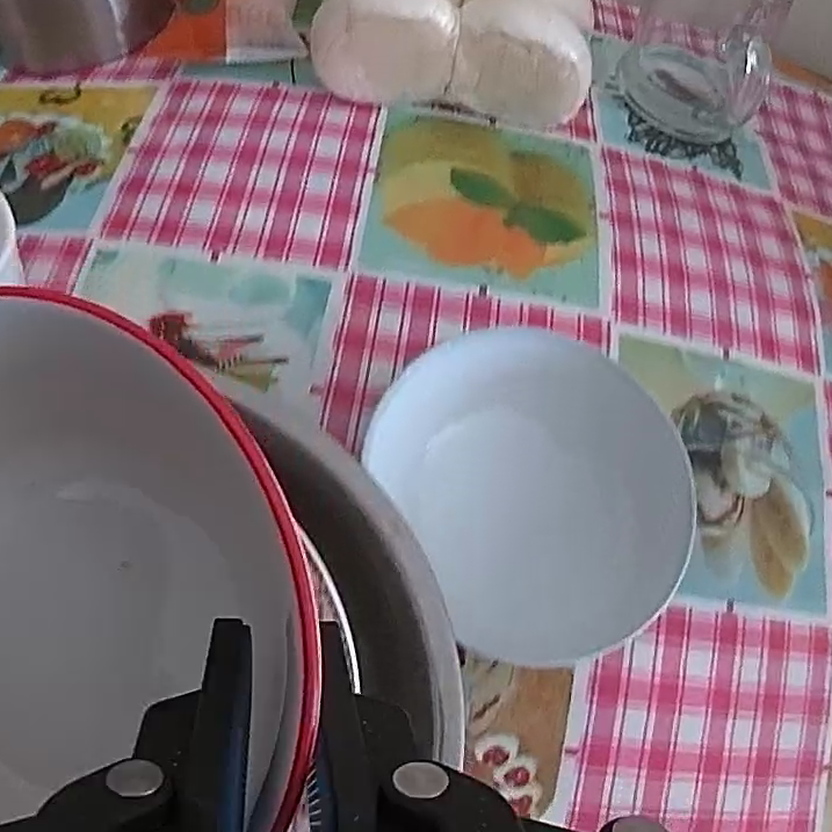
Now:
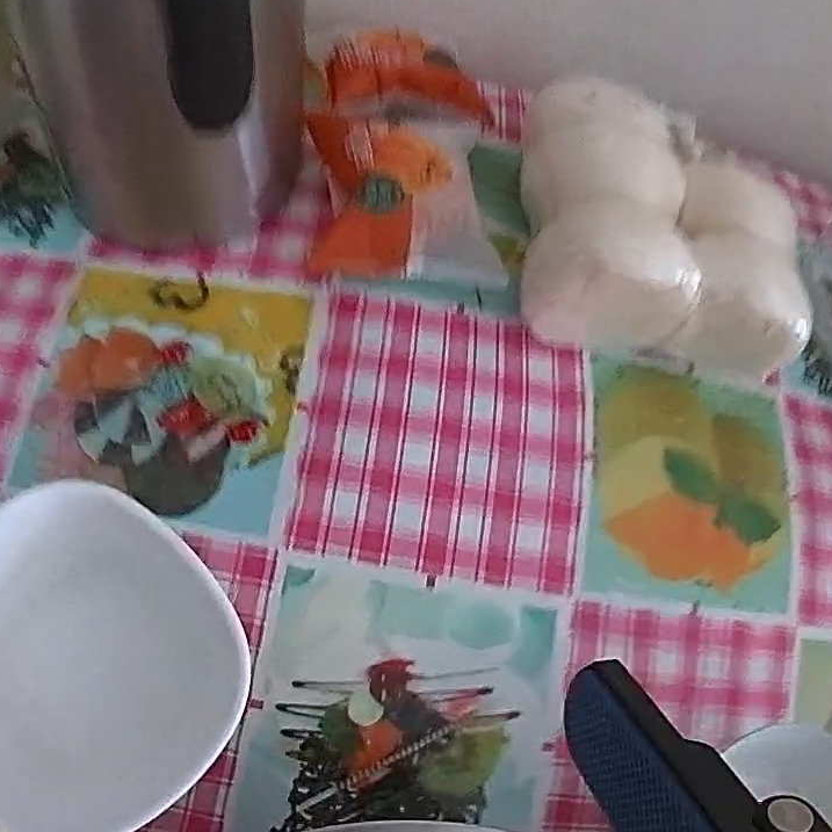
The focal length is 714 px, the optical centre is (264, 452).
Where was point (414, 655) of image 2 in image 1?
[193, 309]
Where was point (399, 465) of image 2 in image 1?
[200, 180]
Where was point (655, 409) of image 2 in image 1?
[447, 143]
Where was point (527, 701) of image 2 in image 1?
[296, 350]
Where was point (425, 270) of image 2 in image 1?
[241, 56]
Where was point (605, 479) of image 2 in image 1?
[385, 186]
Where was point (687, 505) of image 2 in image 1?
[473, 208]
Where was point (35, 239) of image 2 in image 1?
out of view
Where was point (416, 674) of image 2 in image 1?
[192, 324]
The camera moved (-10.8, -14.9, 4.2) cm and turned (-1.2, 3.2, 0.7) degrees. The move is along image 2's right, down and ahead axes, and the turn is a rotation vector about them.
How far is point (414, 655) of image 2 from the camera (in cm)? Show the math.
Same point in image 1: (193, 309)
Lens distortion: too large to triangulate
Depth ≈ 26.6 cm
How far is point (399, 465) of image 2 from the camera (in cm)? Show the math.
Same point in image 1: (200, 180)
Lens distortion: too large to triangulate
Depth ≈ 29.1 cm
